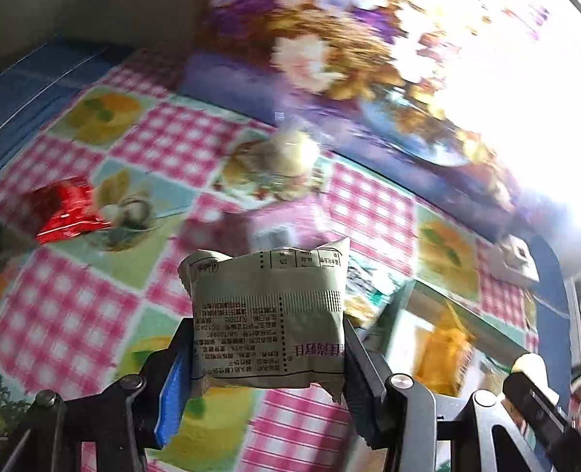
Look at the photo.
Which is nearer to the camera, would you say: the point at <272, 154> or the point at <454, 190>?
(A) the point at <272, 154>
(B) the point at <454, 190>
A
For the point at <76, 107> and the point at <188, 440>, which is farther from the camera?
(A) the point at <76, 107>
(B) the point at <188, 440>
A
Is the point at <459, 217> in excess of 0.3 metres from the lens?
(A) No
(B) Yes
B
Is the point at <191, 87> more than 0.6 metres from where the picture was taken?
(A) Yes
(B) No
B
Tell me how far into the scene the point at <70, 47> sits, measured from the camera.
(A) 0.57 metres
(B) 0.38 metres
B
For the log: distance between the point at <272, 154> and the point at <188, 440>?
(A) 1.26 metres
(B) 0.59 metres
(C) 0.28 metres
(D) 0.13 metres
C
